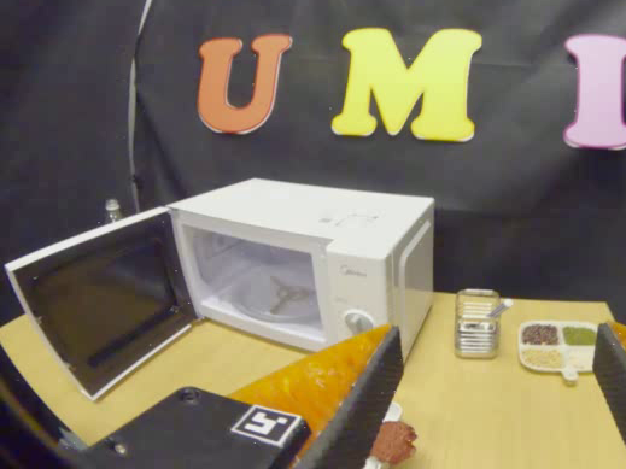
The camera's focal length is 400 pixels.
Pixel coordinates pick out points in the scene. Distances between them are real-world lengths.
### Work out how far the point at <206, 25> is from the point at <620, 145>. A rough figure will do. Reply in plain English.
Straight-line distance, the point at <206, 25> to the point at <620, 145>: 114 cm.

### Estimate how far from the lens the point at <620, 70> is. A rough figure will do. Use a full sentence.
The point at <620, 70> sits 55 cm from the camera.

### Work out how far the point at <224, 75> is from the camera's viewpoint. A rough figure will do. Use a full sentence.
The range from the camera to the point at <224, 75> is 98 cm.

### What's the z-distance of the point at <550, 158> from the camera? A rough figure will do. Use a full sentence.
Looking through the camera, the point at <550, 158> is about 69 cm away.

